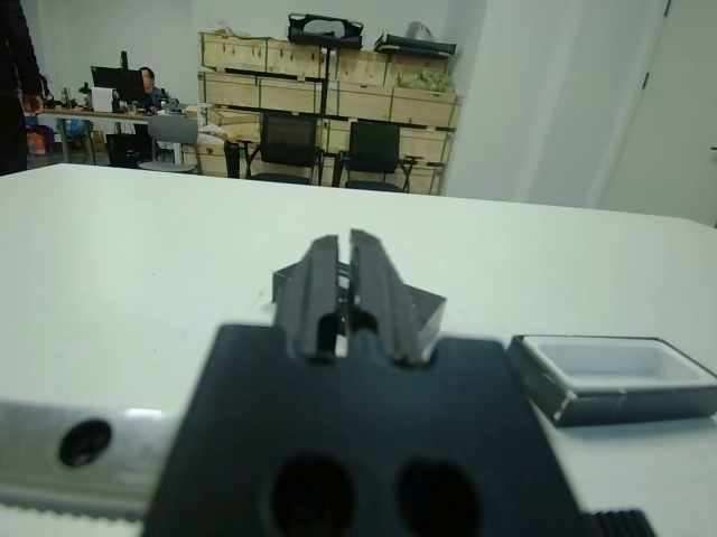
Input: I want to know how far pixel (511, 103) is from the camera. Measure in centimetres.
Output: Approximately 232.1 centimetres
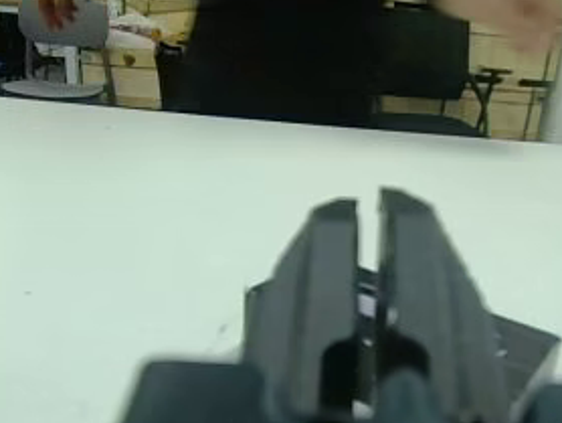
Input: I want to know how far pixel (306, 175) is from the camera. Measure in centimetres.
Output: Approximately 48.7 centimetres
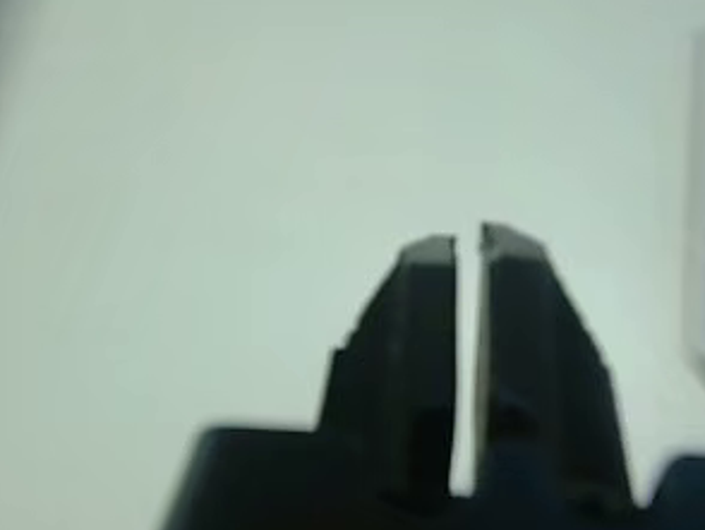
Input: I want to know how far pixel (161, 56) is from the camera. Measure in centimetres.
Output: Approximately 44.7 centimetres
